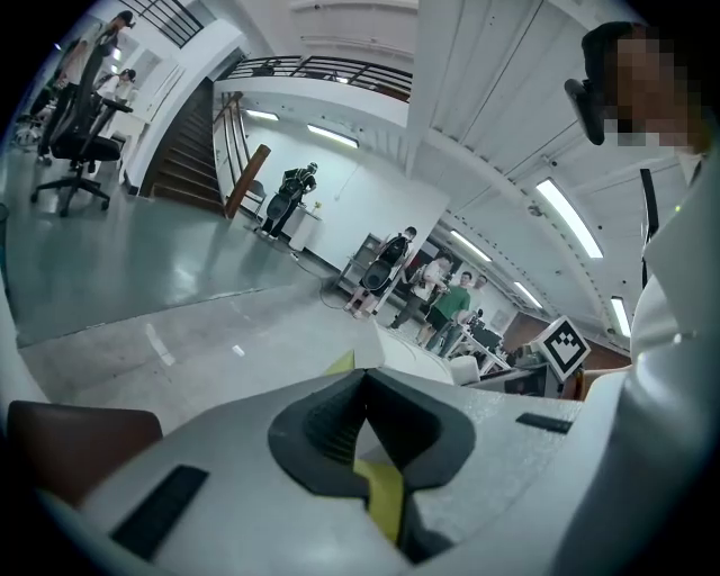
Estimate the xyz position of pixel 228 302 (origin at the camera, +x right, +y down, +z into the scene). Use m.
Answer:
(-0.797, 0.099, 0.866)

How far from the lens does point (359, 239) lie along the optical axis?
327.0 cm

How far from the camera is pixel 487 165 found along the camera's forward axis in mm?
1671

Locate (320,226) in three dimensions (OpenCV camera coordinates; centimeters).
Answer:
(-85.0, -121.2, 331.8)

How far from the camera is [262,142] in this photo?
3139mm

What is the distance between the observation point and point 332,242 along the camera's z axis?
3333 millimetres

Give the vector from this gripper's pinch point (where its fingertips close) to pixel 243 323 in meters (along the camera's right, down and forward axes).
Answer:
(-0.880, 0.227, 0.981)

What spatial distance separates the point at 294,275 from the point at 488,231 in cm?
394.9

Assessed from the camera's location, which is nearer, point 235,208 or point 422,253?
point 235,208

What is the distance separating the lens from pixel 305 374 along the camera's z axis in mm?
1140

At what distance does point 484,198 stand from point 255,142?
5.357 metres

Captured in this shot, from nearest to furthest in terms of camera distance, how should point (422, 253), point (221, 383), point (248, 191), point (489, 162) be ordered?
point (221, 383) < point (489, 162) < point (248, 191) < point (422, 253)

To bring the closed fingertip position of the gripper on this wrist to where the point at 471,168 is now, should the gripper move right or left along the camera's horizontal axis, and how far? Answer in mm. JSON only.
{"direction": "right", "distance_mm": 1469}

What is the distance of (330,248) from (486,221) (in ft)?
10.764

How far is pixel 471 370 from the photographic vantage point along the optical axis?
0.195 meters

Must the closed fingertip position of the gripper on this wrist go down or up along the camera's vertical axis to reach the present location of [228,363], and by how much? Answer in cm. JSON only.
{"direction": "down", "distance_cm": 41.6}

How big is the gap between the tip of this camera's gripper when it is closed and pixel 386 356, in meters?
0.158

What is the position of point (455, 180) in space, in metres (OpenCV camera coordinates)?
(1.627, -1.834, 2.456)

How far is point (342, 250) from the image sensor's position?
3334 millimetres

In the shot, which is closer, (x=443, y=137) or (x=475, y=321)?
(x=443, y=137)

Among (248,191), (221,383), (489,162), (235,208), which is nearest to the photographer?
(221,383)

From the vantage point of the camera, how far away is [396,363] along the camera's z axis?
0.251 m

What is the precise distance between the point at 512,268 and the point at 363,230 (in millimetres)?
3972

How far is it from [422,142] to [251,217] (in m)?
3.605

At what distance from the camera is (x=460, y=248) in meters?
4.462

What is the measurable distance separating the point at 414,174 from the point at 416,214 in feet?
2.774

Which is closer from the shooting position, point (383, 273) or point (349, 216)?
point (383, 273)
